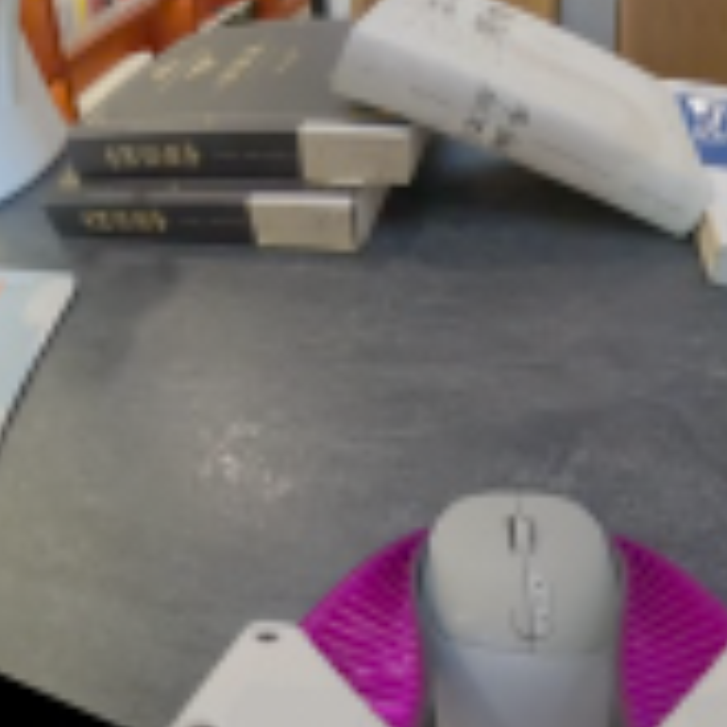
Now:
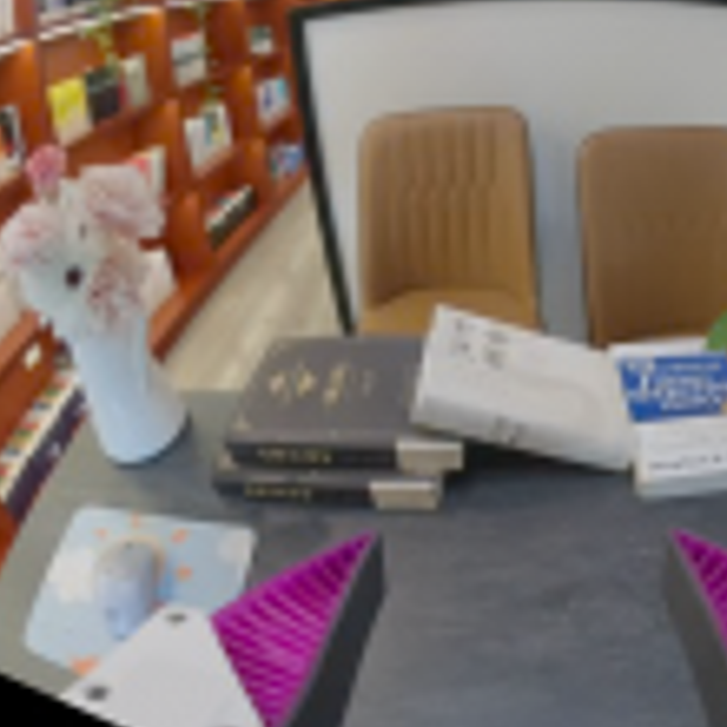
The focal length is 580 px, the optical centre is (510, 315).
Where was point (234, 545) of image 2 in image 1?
[46, 300]
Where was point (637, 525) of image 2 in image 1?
[708, 323]
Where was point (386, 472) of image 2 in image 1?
[281, 182]
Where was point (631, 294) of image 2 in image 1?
hidden
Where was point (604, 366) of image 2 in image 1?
[657, 90]
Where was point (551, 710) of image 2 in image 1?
hidden
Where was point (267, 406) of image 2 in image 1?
[138, 96]
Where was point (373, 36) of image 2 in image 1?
out of view
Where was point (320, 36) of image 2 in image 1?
out of view
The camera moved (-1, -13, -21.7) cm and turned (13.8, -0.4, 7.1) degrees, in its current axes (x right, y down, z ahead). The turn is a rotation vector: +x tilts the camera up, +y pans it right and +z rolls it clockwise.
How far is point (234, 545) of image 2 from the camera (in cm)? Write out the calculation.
In image 1: (46, 300)
Lens distortion: too large to triangulate
Depth ≈ 47.1 cm
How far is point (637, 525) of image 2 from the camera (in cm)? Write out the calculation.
In image 1: (708, 323)
Lens distortion: too large to triangulate
Depth ≈ 48.8 cm
